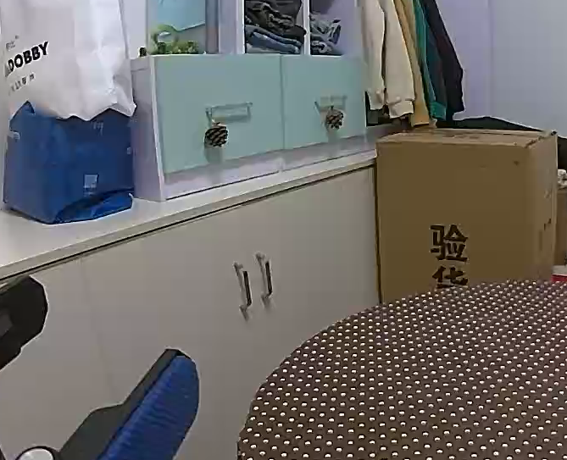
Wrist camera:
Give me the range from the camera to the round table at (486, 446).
35.6 centimeters
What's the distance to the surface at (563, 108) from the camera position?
166.7 centimeters
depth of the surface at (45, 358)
76.9 centimeters
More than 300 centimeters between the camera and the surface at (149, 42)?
Nope
